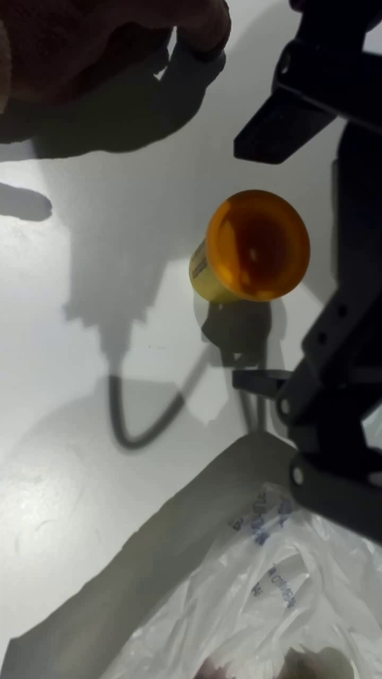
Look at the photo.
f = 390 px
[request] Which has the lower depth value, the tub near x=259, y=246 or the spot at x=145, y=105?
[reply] tub near x=259, y=246
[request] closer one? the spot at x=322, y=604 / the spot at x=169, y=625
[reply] spot at x=169, y=625
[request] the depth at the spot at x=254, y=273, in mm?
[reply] 174
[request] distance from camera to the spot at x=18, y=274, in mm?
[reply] 194
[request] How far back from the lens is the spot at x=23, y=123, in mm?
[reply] 200
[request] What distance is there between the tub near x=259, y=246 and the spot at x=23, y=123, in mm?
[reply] 138
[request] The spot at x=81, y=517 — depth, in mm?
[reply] 196
